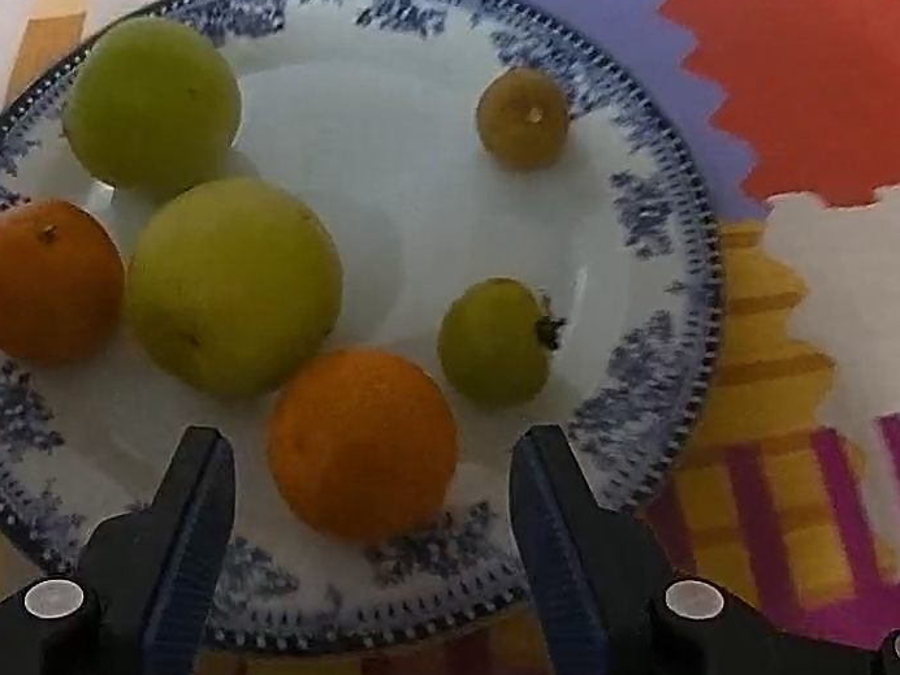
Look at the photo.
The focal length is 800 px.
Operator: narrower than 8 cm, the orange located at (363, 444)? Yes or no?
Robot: yes
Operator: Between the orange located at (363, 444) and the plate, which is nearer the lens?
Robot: the orange
